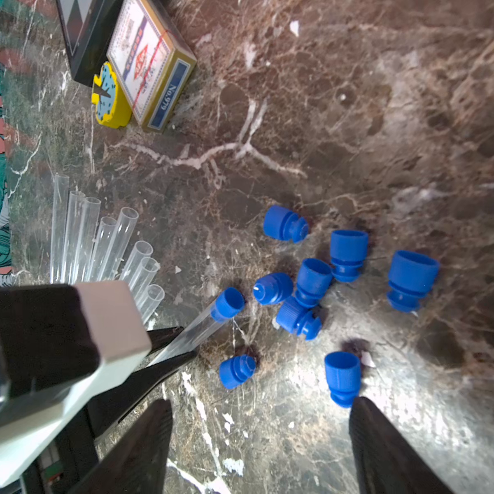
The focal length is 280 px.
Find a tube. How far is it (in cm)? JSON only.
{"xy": [60, 179], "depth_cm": 36.9}
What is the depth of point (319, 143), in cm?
13.8
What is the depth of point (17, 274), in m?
0.595
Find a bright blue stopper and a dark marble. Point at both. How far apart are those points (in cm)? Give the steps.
Bright blue stopper: at (348, 241), depth ≈ 11.7 cm
Dark marble: at (445, 126), depth ≈ 10.5 cm
Offset in the image plane ≈ 5.2 cm
Depth offset = 11.7 − 10.5 = 1.2 cm
Straight-line distance = √(offset in the image plane² + depth offset²) = √(5.2² + 1.2²) = 5.3 cm
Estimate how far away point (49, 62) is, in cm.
39.0
